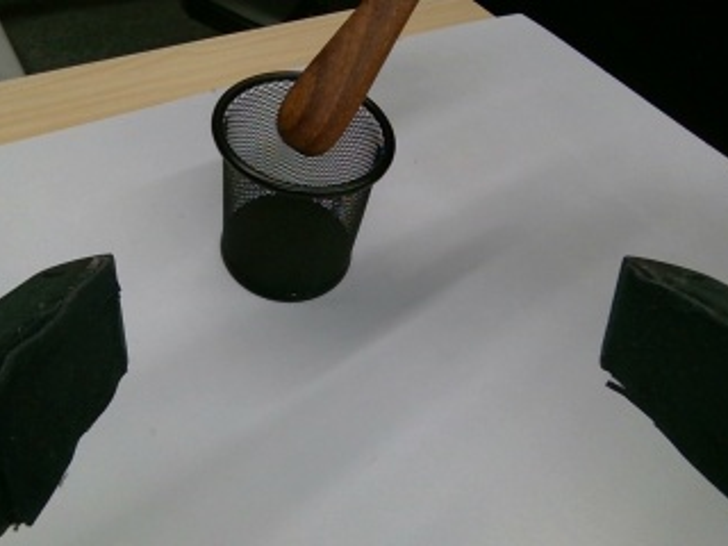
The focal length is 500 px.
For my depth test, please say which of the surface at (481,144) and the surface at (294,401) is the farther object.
The surface at (481,144).
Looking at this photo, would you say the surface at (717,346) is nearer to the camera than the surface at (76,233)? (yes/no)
Yes.
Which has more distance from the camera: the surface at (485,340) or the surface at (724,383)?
The surface at (485,340).
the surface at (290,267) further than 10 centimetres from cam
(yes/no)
Yes.
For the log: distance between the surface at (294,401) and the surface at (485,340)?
Roughly 12.5 centimetres.
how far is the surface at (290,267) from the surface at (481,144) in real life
Roughly 23.0 centimetres.
